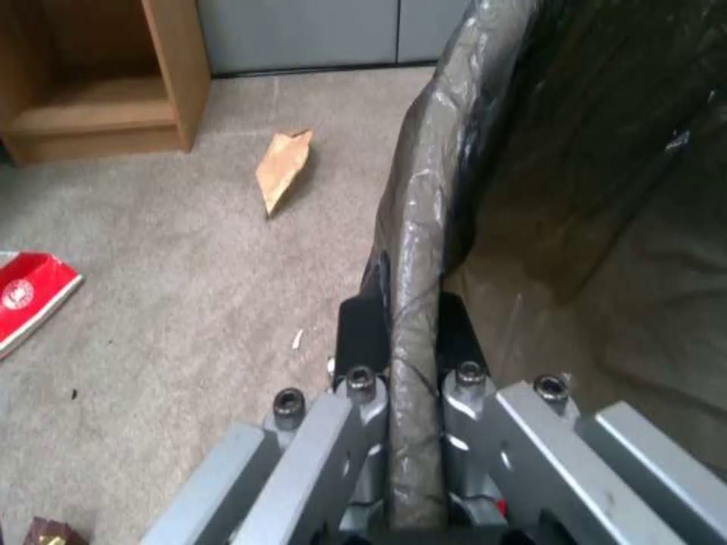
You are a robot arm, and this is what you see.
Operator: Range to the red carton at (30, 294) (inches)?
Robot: 24.8 inches
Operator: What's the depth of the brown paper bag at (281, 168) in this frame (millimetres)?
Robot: 793 millimetres
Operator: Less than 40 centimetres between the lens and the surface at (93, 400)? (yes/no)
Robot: No
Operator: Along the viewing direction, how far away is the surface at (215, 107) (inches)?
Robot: 40.8 inches
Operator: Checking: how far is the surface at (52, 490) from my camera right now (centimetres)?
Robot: 48.8 centimetres
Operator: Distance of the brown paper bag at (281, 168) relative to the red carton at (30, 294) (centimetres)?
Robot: 47.3 centimetres
